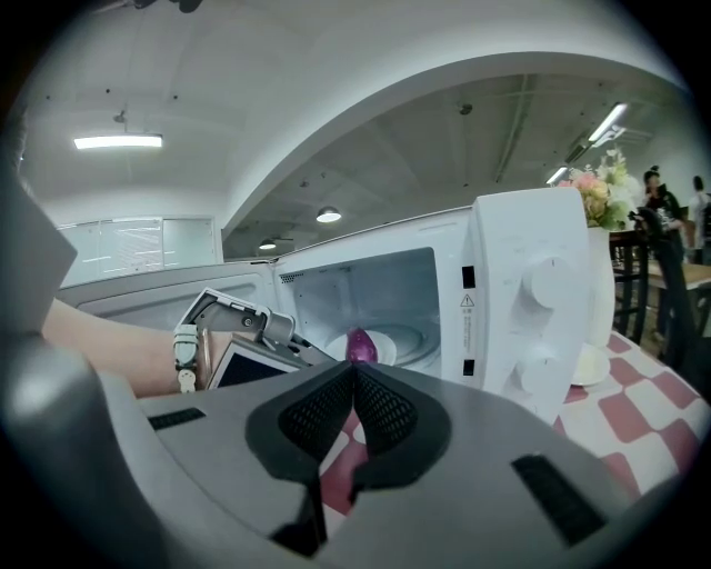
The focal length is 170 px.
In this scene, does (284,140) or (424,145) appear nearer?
(284,140)

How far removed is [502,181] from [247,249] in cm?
752.6

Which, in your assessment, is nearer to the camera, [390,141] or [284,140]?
[284,140]

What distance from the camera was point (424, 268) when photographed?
418mm

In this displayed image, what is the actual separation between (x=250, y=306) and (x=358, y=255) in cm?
13.8

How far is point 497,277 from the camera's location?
4.46 inches

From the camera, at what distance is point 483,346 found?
0.131m

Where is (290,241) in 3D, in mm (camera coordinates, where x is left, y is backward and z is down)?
(2355, -5491, -1373)

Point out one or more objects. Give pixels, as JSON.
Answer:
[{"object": "open white microwave", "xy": [534, 299]}, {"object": "purple eggplant", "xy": [361, 345]}]

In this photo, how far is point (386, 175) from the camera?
340.1 centimetres

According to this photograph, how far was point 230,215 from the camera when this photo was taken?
227.0 cm

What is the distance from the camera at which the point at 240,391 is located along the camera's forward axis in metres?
0.058

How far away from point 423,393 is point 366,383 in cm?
3.6

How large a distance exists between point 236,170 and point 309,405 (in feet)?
11.018

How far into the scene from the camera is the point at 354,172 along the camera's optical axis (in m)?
3.237

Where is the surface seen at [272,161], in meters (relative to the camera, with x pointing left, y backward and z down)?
(0.927, -1.471, -1.294)

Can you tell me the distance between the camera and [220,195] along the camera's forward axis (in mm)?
2417
